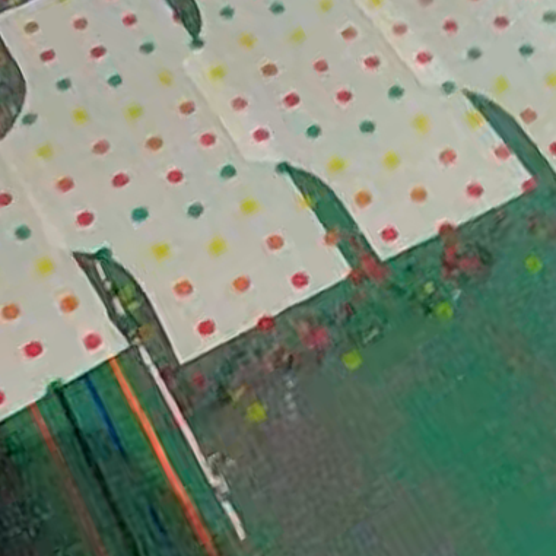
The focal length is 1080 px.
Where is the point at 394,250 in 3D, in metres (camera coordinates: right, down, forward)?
(0.065, -0.015, 0.597)

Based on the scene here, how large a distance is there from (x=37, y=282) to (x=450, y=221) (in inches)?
9.19

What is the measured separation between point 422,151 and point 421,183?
23mm

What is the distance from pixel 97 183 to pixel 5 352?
0.384ft

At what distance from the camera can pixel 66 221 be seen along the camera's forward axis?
63.0cm

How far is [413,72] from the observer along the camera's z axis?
66.3 cm

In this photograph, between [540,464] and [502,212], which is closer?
[540,464]

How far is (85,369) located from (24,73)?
0.220m

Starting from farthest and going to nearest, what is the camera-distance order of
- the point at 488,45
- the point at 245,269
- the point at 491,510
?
the point at 488,45 > the point at 245,269 > the point at 491,510

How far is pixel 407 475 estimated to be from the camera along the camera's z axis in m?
0.530

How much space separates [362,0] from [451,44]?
6.8 cm

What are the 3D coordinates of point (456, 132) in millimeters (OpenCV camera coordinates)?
(106, -86, 636)

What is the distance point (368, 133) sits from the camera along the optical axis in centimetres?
64.2

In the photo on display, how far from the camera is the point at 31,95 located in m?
0.687

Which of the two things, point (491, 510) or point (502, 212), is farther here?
point (502, 212)

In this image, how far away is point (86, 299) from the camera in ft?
1.967

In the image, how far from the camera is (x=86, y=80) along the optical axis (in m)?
0.691

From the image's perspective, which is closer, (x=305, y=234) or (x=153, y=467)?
(x=153, y=467)

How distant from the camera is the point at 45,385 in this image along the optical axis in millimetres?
577

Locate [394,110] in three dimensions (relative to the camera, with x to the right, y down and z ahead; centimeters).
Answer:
(7.0, -10.1, 64.7)

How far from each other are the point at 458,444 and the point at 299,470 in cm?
8.0

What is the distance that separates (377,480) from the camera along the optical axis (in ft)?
1.739

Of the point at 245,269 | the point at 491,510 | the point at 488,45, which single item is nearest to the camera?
the point at 491,510
